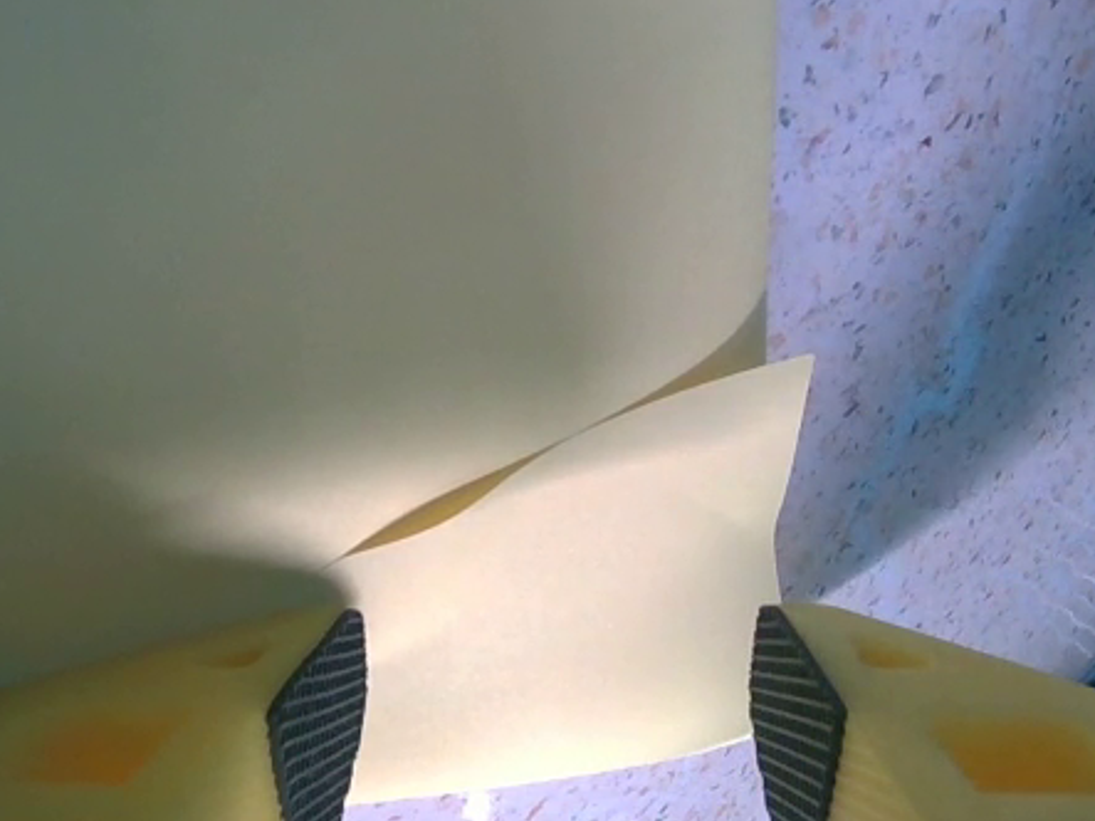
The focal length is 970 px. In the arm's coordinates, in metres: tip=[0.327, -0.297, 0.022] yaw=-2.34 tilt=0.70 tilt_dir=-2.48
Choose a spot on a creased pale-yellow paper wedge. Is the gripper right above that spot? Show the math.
Creased pale-yellow paper wedge: at (601, 584)
Where the gripper would land: (478, 569)
Offset right in the picture ≈ 0.017 m
Offset up in the picture ≈ -0.015 m
Picture right, in the arm's axes = (cos(yaw), sin(yaw)) = (cos(-2.34), sin(-2.34)) = (-0.696, -0.718)
Picture up, in the arm's axes = (-sin(yaw), cos(yaw)) = (0.718, -0.696)
Move = offset right × picture right + offset up × picture up = 0.017 × (-0.696, -0.718) + (-0.015) × (0.718, -0.696) = (-0.023, -0.002) m
Target = tip + move = (0.327, -0.297) + (-0.023, -0.002) = (0.304, -0.299) m
Length of the move = √((-0.023)² + (-0.002)²) = 0.023 m
Lined up (within 0.02 m)? 0.023 ≥ 0.02, so no
